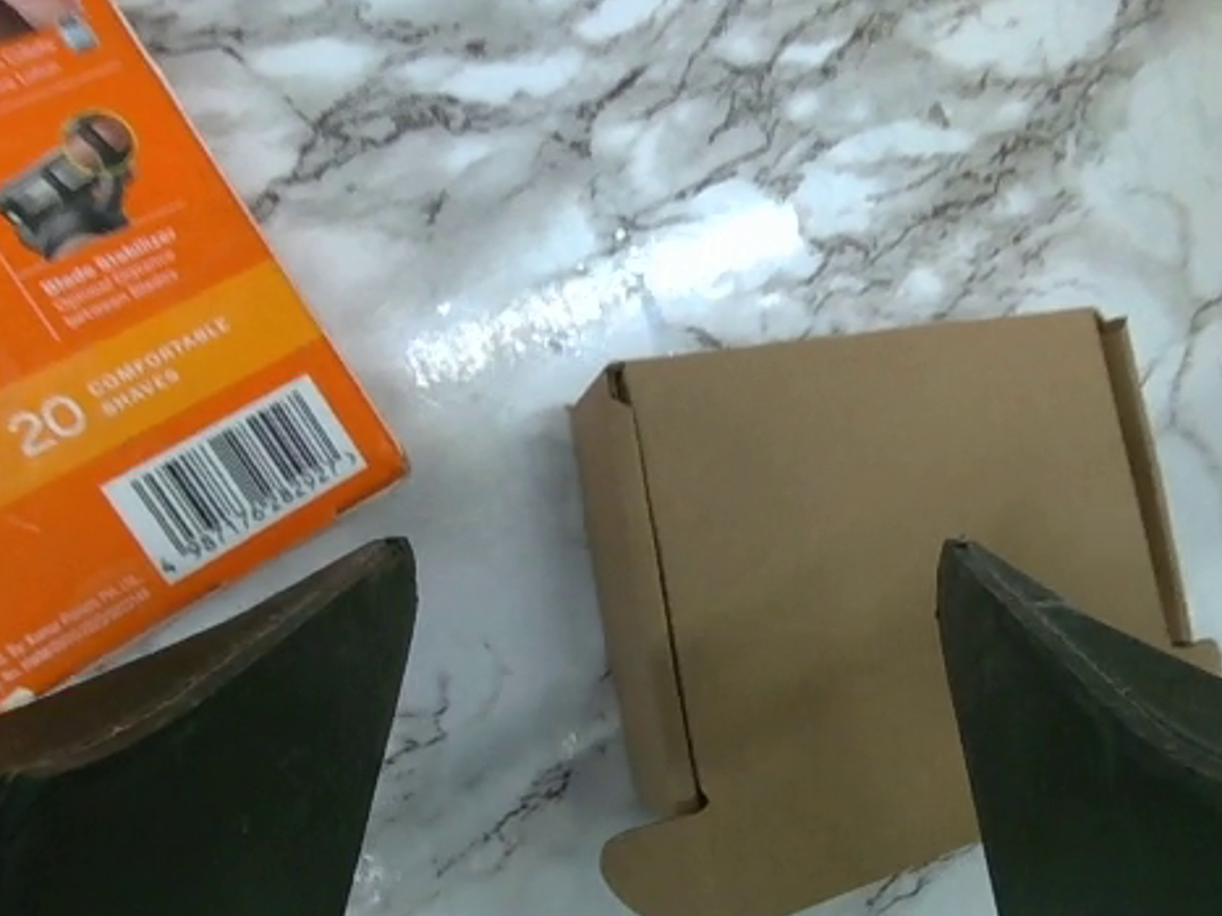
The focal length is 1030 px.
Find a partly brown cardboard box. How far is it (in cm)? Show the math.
Pixel: (775, 490)
Edges: (858, 337), (920, 862)
Apparent span = √((920 − 858)² + (862 − 337)²) = 529 px
Actual span ≈ 10.6 cm
Distance from the camera = focal length × actual span ÷ apparent span = 1030 × 10.6 ÷ 529 = 20.6 cm
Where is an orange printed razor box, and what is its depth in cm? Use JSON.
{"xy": [119, 412], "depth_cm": 15.7}
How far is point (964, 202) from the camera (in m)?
0.26
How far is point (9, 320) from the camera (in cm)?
15.2
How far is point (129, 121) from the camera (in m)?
0.16
